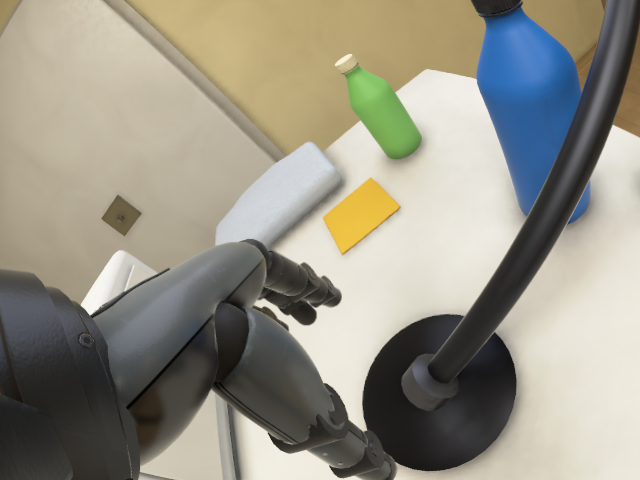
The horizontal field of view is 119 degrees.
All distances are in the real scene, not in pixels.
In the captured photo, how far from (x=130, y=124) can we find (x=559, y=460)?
149.6 cm

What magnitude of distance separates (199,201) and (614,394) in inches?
57.39

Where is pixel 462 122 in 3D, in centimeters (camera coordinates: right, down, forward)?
(27.6, -22.8, 52.6)

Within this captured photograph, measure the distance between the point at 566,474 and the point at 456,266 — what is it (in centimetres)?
28.5

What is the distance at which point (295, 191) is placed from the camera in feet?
2.169

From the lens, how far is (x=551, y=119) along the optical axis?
0.658ft

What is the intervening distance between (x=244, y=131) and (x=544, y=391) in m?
1.305

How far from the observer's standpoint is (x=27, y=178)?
0.984m

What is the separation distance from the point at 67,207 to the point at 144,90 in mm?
693

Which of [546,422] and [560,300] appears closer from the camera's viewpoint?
[546,422]

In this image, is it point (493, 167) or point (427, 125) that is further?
point (427, 125)

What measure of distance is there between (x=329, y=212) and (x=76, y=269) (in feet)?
5.028

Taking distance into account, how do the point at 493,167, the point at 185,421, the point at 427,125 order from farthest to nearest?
the point at 427,125 > the point at 493,167 > the point at 185,421

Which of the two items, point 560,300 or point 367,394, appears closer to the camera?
point 560,300

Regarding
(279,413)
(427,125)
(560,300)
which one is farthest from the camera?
(427,125)

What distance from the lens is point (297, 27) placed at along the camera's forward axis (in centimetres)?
107.2

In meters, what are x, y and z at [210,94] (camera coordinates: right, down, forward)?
(-0.452, -0.600, 1.123)

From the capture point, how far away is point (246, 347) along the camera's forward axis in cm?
8.0

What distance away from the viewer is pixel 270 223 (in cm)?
66.6

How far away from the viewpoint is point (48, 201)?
108.3 centimetres

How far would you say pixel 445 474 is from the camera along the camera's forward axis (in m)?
0.231

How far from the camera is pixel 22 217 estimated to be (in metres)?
1.064

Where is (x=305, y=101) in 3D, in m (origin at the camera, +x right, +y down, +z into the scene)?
(-0.064, -0.610, 1.267)
